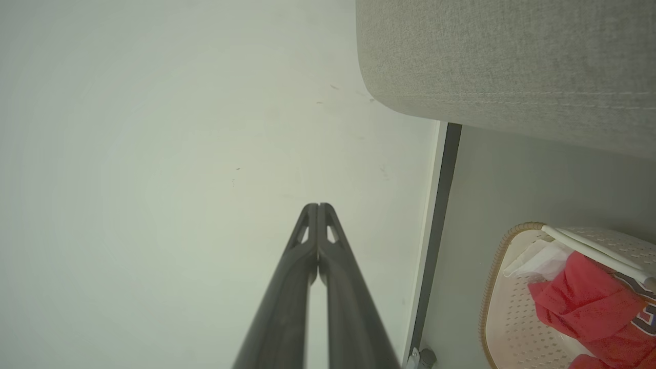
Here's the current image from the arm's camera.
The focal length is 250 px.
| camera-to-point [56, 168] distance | 0.562 meters |
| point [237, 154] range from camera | 0.612 meters |
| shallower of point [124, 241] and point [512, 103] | point [512, 103] |
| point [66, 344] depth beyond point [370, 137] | 0.160 meters |
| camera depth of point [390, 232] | 0.759 meters |
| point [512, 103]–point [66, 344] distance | 1.314 meters |
